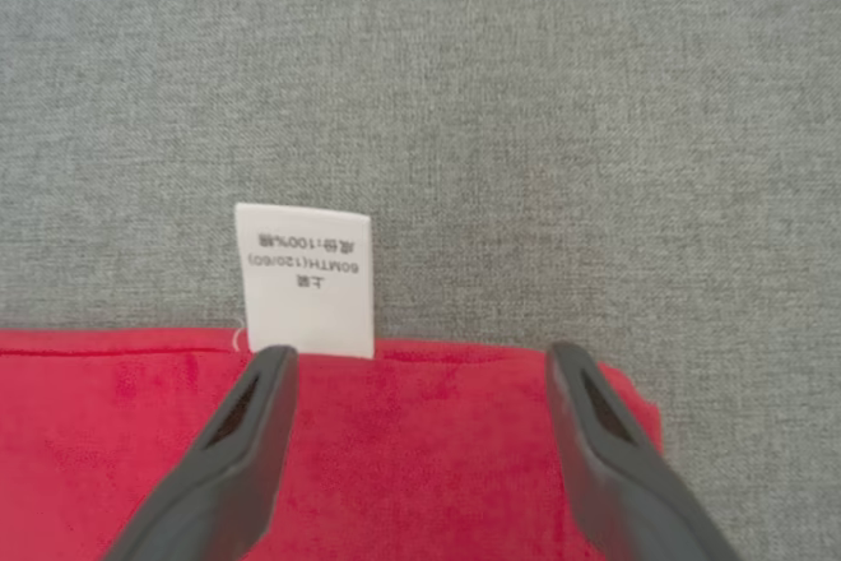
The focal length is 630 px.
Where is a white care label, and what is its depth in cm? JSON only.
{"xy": [303, 244], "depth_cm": 11.3}
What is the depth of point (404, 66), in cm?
14.8
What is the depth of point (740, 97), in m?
0.141
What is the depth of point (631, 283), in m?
0.135
